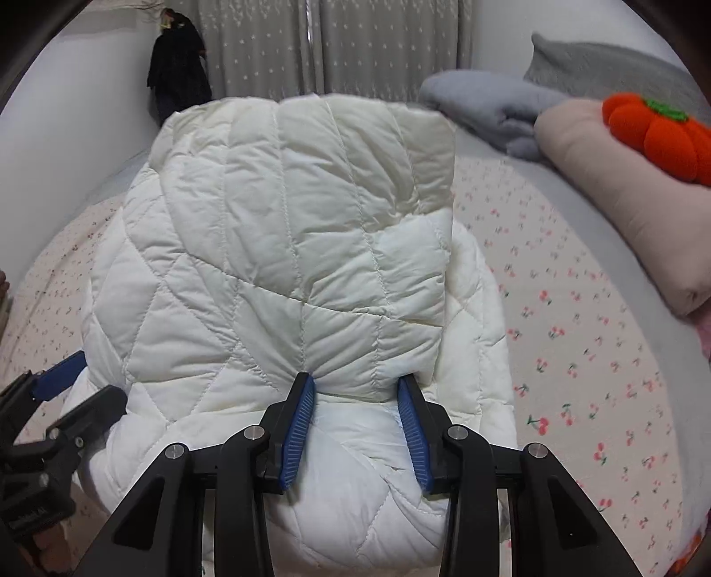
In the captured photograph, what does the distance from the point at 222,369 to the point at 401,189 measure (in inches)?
4.83

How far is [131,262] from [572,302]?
363 millimetres

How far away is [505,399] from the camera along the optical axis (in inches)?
4.78

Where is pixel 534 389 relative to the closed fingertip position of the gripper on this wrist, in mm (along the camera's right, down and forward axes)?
(124, 23, 25)

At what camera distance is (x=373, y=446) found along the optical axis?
0.10m

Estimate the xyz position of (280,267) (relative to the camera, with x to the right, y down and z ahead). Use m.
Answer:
(-0.034, -0.017, 0.118)

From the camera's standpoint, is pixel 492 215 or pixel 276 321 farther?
pixel 492 215

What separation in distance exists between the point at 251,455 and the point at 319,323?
65 millimetres

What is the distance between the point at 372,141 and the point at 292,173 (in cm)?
4.4

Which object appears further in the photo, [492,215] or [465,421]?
[492,215]

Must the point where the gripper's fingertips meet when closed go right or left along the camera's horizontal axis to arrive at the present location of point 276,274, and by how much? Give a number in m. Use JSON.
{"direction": "left", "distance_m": 0.037}

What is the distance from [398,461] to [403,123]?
162 millimetres

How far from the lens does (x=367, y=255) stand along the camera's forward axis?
0.12 m

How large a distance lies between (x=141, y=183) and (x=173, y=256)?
9.5 cm

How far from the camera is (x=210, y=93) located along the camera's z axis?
51.10 inches

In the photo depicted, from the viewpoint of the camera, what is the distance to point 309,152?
0.12m

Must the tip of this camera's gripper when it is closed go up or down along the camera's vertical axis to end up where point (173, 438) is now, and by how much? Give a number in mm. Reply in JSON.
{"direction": "down", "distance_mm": 25}

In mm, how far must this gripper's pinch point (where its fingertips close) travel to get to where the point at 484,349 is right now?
71

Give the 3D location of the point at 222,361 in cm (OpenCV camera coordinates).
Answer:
(-6.3, 2.6, 11.6)

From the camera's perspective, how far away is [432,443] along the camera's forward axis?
0.07 m

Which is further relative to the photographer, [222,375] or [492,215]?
[492,215]

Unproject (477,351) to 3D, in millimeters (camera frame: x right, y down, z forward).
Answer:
(66, 25, 137)

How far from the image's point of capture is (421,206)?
128 mm

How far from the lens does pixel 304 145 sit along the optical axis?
12.1cm

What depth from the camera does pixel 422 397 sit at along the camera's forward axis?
98 mm
